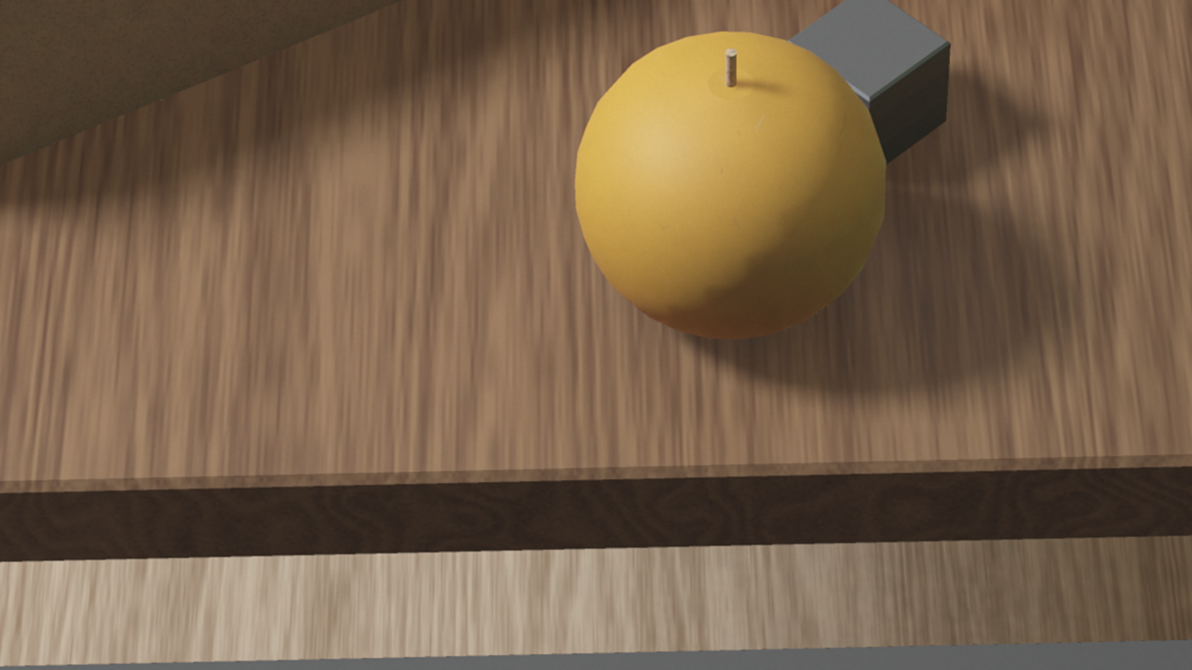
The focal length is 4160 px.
**Is the gap between the camera and the block at (886, 67) smaller than 60 centimeters? True or false?**
False

**Is the separation between the point at (1027, 416) and the camera under 70 centimeters? True or false?**
False

**the depth at the point at (126, 69)?**
The point at (126, 69) has a depth from the camera of 103.8 centimeters.

